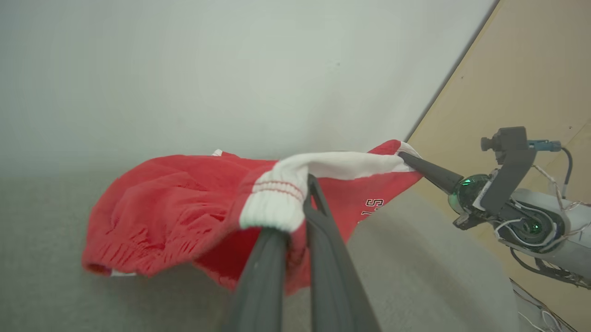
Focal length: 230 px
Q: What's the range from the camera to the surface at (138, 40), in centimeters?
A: 31.5 centimeters
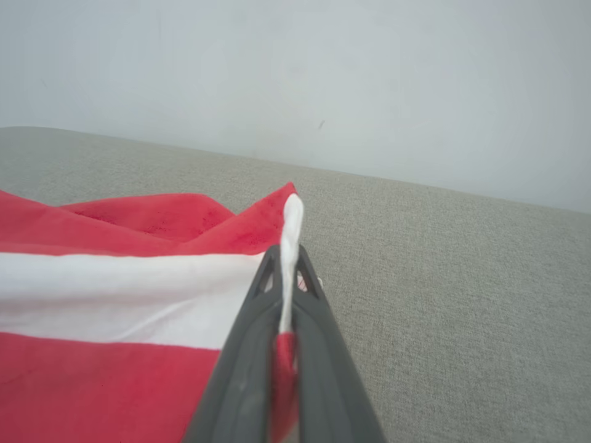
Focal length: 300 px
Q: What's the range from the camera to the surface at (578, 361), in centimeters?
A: 16.3 centimeters
